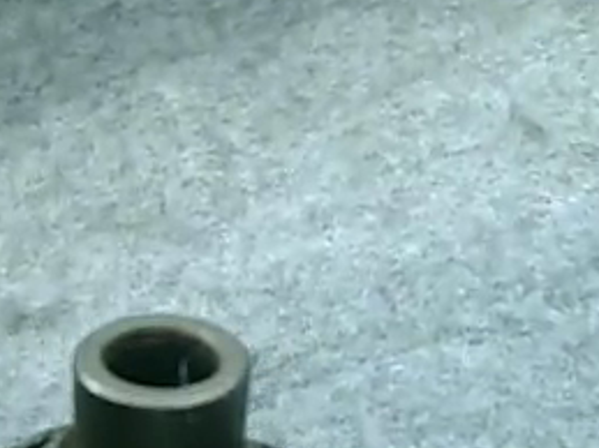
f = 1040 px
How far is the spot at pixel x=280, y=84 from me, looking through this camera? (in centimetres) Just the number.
27.9
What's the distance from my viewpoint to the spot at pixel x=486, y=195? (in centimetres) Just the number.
24.8
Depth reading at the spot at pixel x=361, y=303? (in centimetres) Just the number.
23.0
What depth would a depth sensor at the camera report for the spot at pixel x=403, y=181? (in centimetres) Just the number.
25.3
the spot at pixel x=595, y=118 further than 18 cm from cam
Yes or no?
yes
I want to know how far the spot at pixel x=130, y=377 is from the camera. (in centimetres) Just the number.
10.7
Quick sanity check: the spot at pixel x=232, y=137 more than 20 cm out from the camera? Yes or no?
yes
